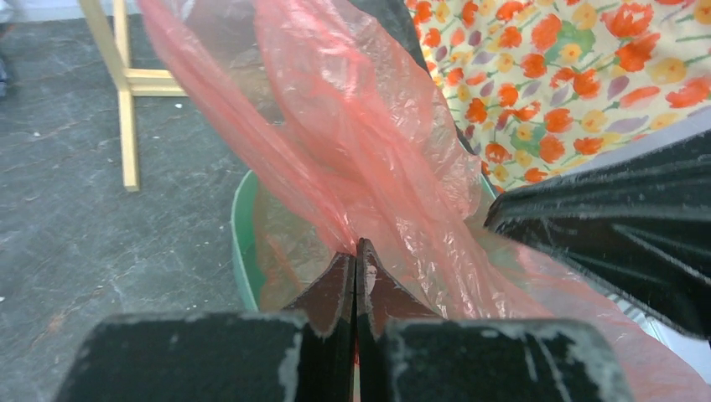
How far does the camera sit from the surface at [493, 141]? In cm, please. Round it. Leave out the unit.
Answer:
57
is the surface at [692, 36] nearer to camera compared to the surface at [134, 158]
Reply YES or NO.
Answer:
YES
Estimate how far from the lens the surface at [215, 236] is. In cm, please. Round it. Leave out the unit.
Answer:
46
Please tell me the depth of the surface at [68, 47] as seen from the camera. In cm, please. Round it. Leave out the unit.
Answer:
46
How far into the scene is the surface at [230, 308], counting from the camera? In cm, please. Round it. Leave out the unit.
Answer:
45
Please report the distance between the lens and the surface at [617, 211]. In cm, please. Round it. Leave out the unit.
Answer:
11
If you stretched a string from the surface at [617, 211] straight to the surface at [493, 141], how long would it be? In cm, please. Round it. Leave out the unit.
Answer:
50
